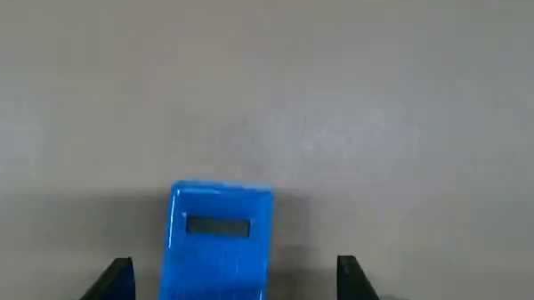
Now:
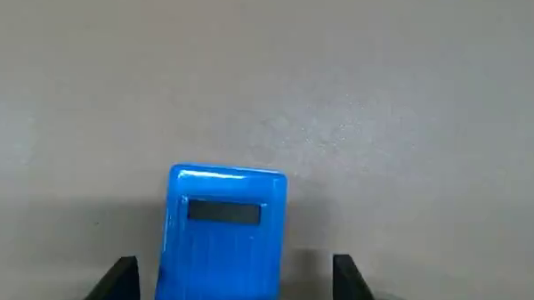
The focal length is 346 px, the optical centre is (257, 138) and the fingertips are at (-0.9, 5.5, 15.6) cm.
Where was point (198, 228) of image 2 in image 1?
[194, 239]
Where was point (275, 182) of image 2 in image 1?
[262, 199]
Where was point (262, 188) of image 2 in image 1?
[251, 205]
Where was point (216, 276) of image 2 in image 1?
[210, 279]
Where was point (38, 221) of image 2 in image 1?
[45, 215]
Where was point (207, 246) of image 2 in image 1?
[202, 254]
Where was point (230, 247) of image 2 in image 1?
[223, 255]
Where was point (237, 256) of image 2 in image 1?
[228, 262]
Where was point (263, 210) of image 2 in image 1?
[252, 224]
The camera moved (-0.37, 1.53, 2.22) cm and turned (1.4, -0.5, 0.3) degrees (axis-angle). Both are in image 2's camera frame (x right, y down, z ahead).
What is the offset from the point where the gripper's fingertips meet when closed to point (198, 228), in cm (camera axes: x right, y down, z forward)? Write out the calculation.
Same point in image 1: (194, 239)
Lens distortion: small
Corrected for the turn = (194, 239) rotated by (-1.4, 0.5, -0.3) degrees = (197, 248)
Disparity in y = 248 - 228 = 20 px
Pixels from centre = 248 - 138 = 110 px
Depth = (focal length · move down - pixels from centre · move ahead) / disparity = (346 · 1.53 - 110 · 2.22) / 20 = (529.38 - 244.2) / 20 = 285.18 / 20 = 14.3 cm
Right of the camera = (x - centre x) · depth / focal length = (198 - 257) · 14.3 / 346 = -2.4 cm
Down from the camera = (y - centre y) · depth / focal length = (228 - 138) · 14.3 / 346 = 3.7 cm
Offset = (right, down, depth) - fingertips = (-2.4, 3.7, 14.3) - (-0.9, 5.5, 15.6) = (-1.5, -1.8, -1.3) cm
Between the fingers? no
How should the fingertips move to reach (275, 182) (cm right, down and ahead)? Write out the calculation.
Same point in image 1: (262, 199)
Lens distortion: small
Corrected for the turn = (262, 199) rotated by (-1.4, 0.5, -0.3) degrees = (265, 208)
Disparity in y = 208 - 182 = 26 px
Pixels from centre = 208 - 138 = 70 px
Depth = (focal length · move down - pixels from centre · move ahead) / disparity = (346 · 1.53 - 70 · 2.22) / 26 = (529.38 - 155.4) / 26 = 373.98 / 26 = 14.4 cm
Right of the camera = (x - centre x) · depth / focal length = (275 - 257) · 14.4 / 346 = 0.7 cm
Down from the camera = (y - centre y) · depth / focal length = (182 - 138) · 14.4 / 346 = 1.8 cm
Offset = (right, down, depth) - fingertips = (0.7, 1.8, 14.4) - (-0.9, 5.5, 15.6) = (1.6, -3.7, -1.2) cm
Between the fingers? no
